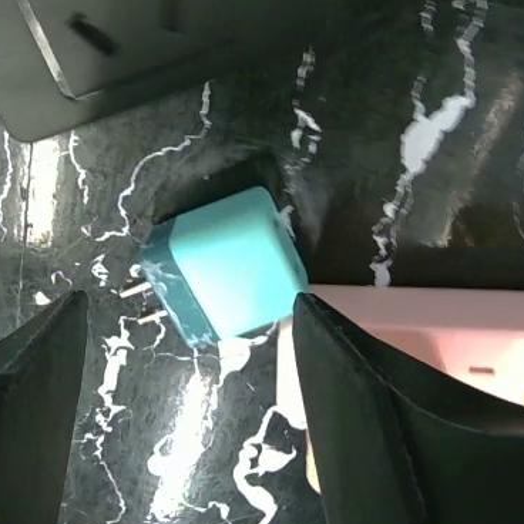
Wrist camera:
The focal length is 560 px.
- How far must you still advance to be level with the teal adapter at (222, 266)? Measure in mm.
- Looks like 22 mm.
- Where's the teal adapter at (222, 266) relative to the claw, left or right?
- right
